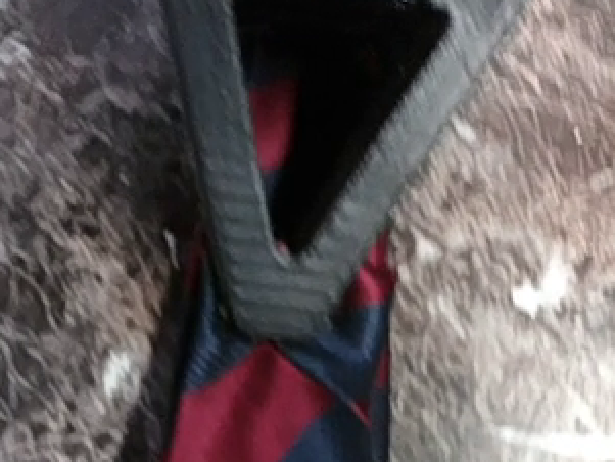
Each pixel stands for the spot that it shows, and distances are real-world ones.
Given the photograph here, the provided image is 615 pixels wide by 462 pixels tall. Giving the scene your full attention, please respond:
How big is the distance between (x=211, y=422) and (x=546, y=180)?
10.3cm

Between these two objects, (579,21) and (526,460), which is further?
(579,21)

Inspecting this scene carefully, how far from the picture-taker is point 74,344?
13.4cm

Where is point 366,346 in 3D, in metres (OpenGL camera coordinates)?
(0.011, -0.020, -0.123)

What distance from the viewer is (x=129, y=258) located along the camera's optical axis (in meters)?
0.145

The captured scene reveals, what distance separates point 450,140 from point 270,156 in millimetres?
58

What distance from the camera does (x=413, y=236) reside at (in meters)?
0.154

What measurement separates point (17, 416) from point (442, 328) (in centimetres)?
8.8

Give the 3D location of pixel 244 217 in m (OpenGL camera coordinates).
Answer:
(-0.010, 0.002, -0.114)

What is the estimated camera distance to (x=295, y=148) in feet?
0.428

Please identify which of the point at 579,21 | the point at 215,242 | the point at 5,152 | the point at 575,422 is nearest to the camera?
the point at 215,242

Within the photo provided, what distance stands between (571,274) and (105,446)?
0.352 feet

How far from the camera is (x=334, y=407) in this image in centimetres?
11.3

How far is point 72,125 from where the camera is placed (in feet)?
0.528

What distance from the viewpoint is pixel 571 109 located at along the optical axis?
0.589 ft

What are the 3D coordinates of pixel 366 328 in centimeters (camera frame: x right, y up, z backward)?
(1.1, -1.7, -12.5)

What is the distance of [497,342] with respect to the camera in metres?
0.143

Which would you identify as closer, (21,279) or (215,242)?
(215,242)

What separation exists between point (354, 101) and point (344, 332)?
0.041m

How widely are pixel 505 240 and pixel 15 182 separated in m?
0.113

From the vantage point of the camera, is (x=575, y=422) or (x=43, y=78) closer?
(x=575, y=422)

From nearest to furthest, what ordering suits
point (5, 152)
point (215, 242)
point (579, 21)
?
point (215, 242) < point (5, 152) < point (579, 21)

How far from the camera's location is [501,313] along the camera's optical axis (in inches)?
5.77
